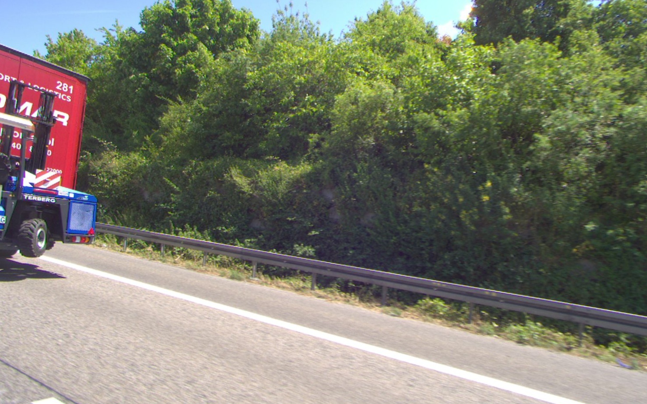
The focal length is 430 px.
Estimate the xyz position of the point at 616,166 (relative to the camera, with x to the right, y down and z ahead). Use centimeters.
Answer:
(706, -83, 1038)

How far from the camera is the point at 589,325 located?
7439 millimetres

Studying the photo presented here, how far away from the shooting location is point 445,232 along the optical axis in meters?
11.4

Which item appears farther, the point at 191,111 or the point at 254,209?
the point at 191,111

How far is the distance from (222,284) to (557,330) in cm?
765

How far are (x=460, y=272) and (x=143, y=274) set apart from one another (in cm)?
791

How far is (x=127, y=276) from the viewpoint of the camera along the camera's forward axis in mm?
9514

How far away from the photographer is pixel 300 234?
14.3m

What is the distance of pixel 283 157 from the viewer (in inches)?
757

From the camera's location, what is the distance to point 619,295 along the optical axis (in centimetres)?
962

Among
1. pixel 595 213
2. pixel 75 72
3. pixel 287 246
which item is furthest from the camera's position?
pixel 287 246

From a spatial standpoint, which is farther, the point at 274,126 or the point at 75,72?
the point at 274,126

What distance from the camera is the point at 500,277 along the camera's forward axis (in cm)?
1087

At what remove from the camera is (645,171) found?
10142 millimetres

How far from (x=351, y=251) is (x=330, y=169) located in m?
2.97

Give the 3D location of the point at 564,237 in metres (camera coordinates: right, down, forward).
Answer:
(6.36, 0.92, 11.29)

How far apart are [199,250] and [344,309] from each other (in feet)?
19.0

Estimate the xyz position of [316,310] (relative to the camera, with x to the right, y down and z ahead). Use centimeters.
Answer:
(-14, 204, 833)

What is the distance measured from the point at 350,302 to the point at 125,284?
471 centimetres

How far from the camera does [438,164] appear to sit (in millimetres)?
13486

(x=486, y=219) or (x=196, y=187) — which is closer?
(x=486, y=219)

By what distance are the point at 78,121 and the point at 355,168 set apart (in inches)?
339

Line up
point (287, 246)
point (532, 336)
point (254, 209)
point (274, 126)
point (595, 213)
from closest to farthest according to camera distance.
point (532, 336) → point (595, 213) → point (287, 246) → point (254, 209) → point (274, 126)
